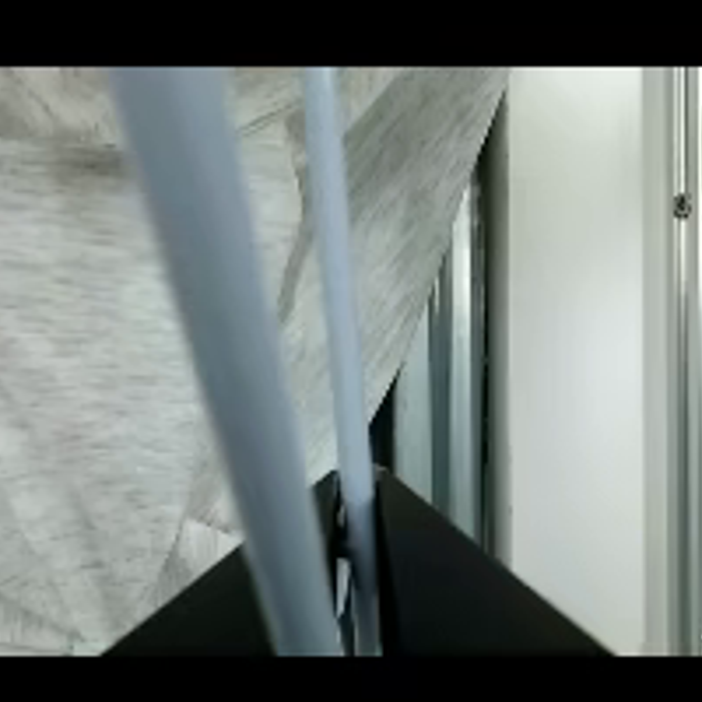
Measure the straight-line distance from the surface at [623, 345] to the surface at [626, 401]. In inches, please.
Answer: Looks like 0.9 inches.
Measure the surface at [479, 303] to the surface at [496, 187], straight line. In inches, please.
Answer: It's about 1.7 inches.
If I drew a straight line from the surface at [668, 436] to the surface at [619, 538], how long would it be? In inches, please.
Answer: About 1.8 inches, straight-line.
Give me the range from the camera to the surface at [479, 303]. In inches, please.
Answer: It's about 12.3 inches away.
